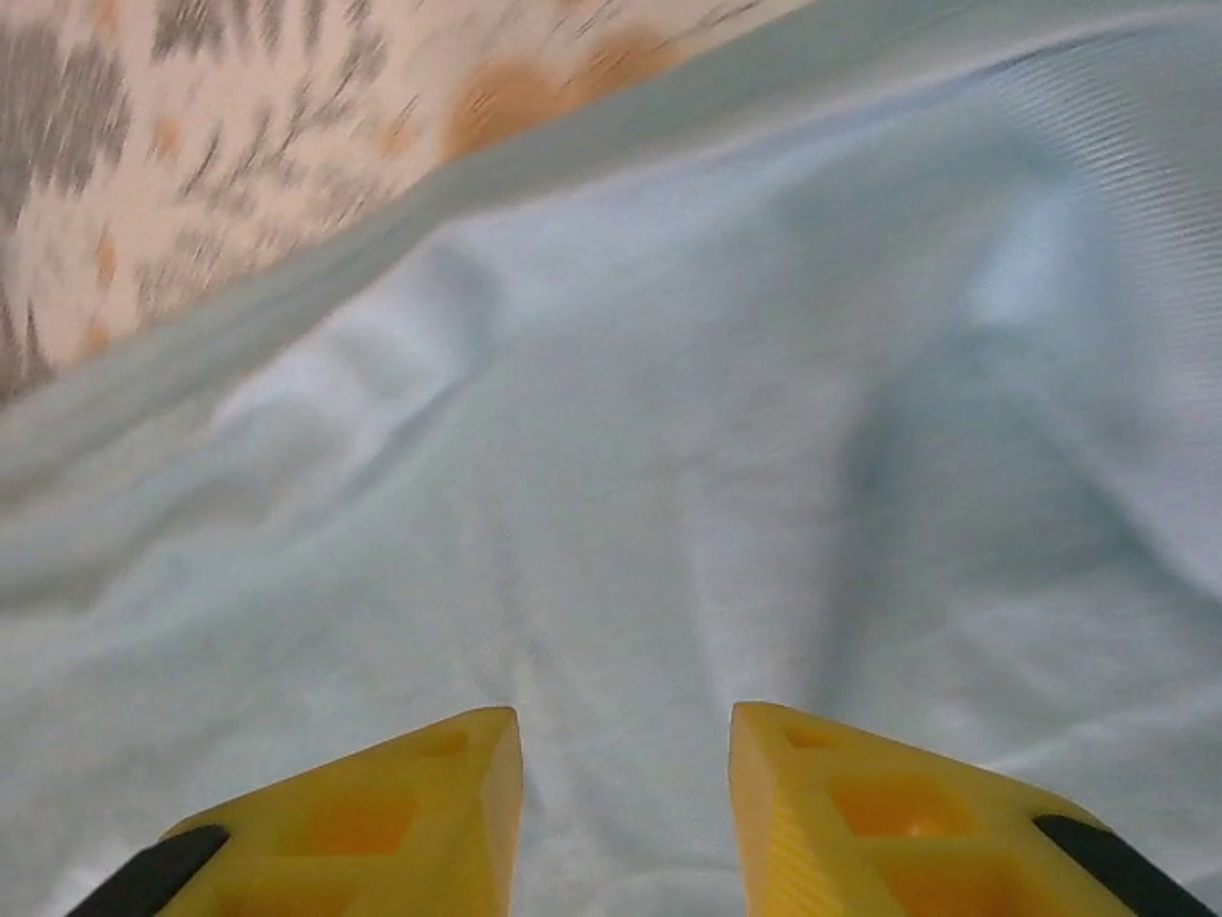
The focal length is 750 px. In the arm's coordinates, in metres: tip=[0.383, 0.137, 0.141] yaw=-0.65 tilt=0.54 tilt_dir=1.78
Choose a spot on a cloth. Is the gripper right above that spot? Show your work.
Cloth: pixel (787, 381)
Where the gripper would land: (808, 544)
Offset right in the image ≈ -0.006 m
Offset up in the image ≈ 0.046 m
Image right, in the arm's axes = (cos(yaw), sin(yaw)) = (cos(-0.65), sin(-0.65)) = (0.796, -0.605)
Image up, in the arm's axes = (-sin(yaw), cos(yaw)) = (0.605, 0.796)
Move = offset right * image right + offset up * image up = -0.006 * (0.796, -0.605) + 0.046 * (0.605, 0.796) = (0.023, 0.040) m
New position = tip + move = (0.383, 0.137) + (0.023, 0.040) = (0.406, 0.177) m
Length of the move = sqrt(0.023^2 + 0.040^2) = 0.046 m
Lined up (within 0.02 m)? 0.046 >= 0.02, so no
